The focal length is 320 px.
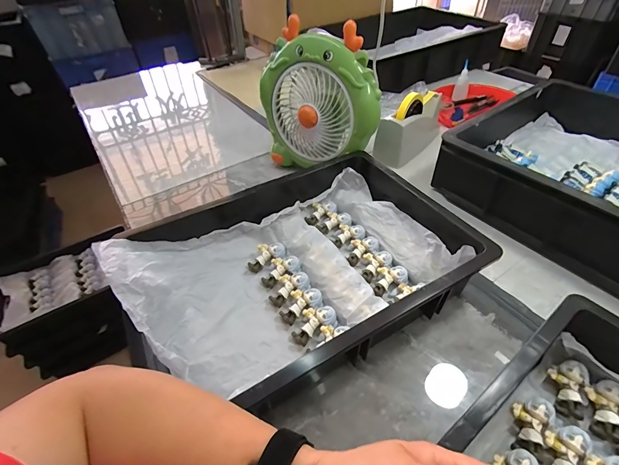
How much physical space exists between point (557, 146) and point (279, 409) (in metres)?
0.742

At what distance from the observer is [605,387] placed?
1.163 ft

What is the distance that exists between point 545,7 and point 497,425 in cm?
251.1

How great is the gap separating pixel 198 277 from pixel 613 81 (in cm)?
236.6

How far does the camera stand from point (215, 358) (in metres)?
0.403

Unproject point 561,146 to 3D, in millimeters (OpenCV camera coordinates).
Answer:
(529, -181, 678)

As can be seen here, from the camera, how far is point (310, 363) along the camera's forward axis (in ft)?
1.050

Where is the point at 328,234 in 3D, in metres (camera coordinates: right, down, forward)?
(0.034, 0.003, 0.570)

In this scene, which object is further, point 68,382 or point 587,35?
point 587,35

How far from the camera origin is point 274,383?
1.019 ft

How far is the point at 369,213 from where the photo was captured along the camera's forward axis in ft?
1.812

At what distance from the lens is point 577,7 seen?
5.890ft

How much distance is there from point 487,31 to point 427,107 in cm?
54.7

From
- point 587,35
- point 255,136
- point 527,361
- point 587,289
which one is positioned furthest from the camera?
point 587,35

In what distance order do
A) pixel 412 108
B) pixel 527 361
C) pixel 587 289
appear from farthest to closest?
pixel 412 108 > pixel 587 289 > pixel 527 361

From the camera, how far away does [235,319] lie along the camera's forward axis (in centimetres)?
44.7

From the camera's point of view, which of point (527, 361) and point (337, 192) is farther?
point (337, 192)

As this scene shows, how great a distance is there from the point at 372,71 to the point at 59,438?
0.587 meters

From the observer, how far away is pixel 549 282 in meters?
0.492

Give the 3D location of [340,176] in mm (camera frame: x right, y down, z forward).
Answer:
(57, -104, 602)

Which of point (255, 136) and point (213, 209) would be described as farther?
point (255, 136)

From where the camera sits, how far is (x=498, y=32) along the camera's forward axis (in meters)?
1.083

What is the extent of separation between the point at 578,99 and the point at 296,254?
0.711 metres
